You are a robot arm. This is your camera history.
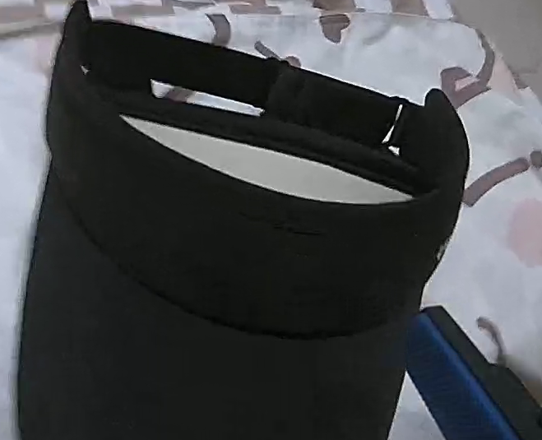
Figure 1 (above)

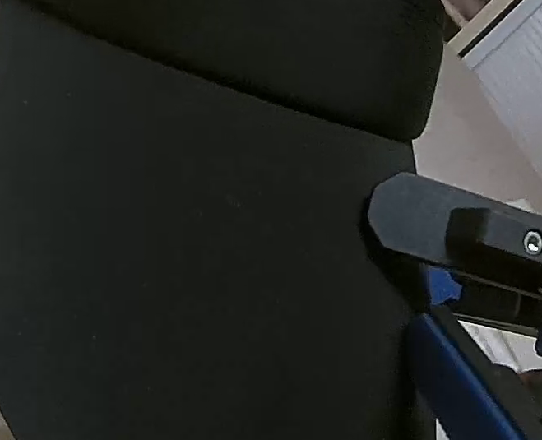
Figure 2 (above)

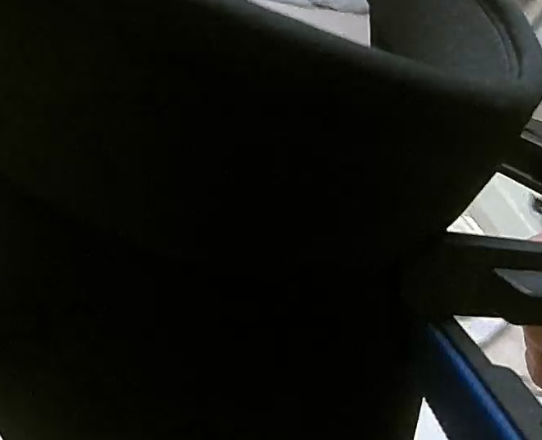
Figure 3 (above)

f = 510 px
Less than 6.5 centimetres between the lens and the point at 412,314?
no

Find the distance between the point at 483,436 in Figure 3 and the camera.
8.6 centimetres

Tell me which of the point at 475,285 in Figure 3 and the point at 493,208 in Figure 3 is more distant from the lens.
the point at 493,208 in Figure 3

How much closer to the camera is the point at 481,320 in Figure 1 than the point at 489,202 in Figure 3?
50.1 centimetres

